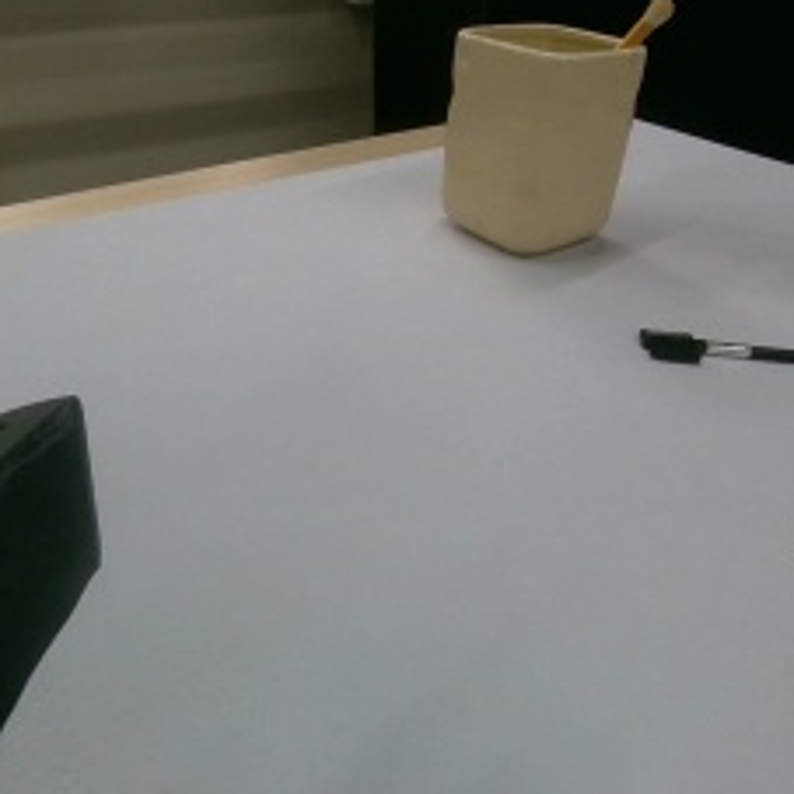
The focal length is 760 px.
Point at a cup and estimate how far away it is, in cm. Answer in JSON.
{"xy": [547, 78], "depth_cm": 37.5}
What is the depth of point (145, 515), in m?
0.246
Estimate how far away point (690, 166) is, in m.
0.598
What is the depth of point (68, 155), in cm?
150.3
